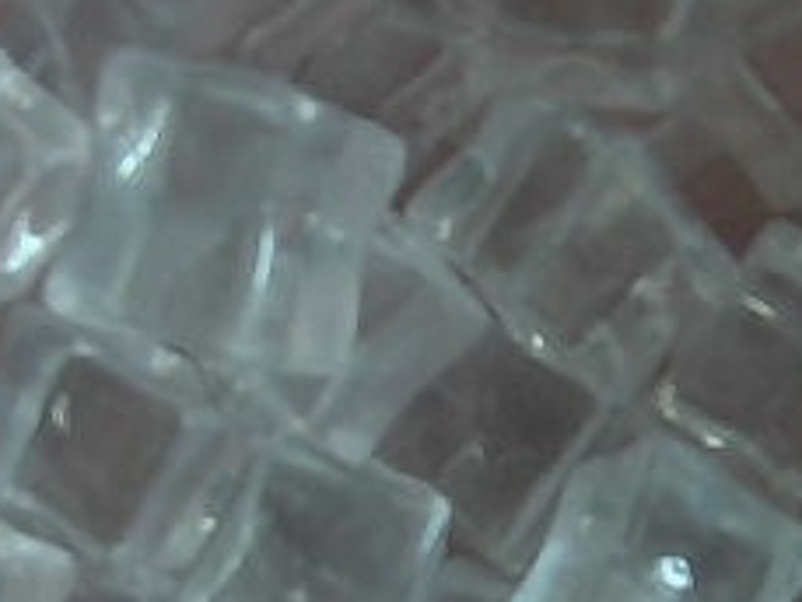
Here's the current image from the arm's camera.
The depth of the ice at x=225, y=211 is 14.6 cm.
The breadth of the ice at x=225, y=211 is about 2.6 cm.
